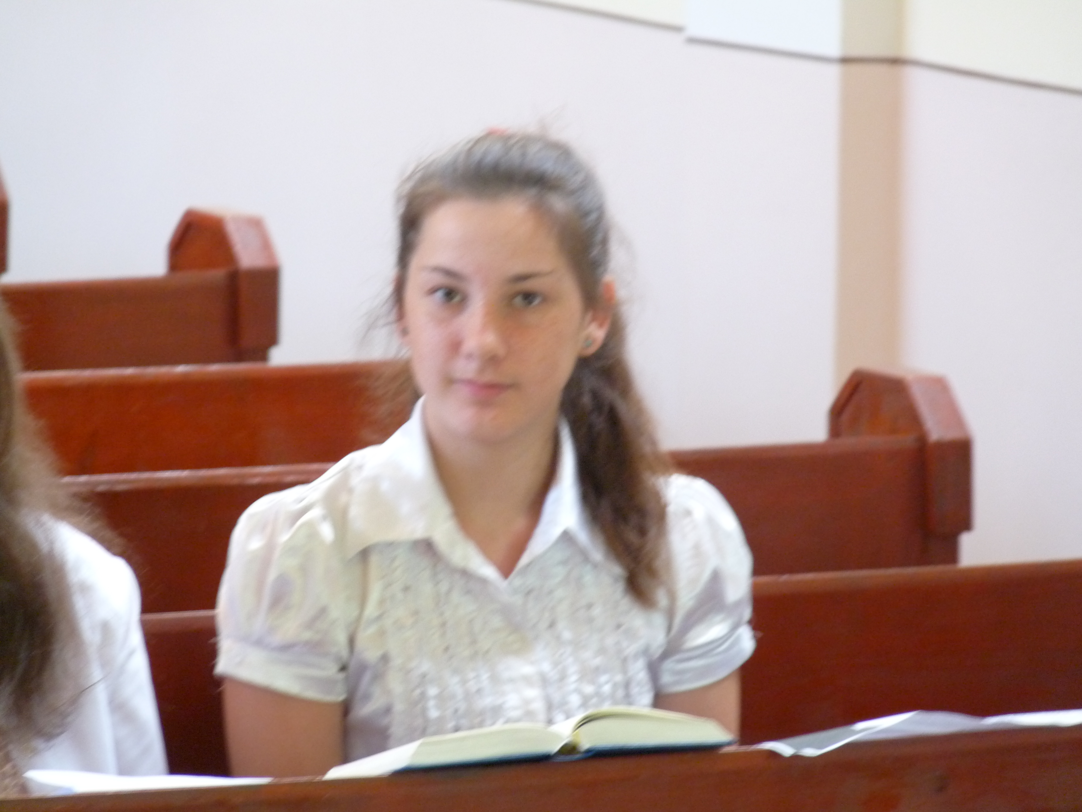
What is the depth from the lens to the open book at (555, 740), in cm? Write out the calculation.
Edge pixels: (332, 769), (733, 735)
True size across the view: about 28.0 cm
Size in pixels = sqrt((733 - 332)^2 + (769 - 735)^2) = 402 px
Focal length: about 9090 px
Depth = focal length * true size / size in pixels = 9090 * 28.0 / 402 = 633.1 cm
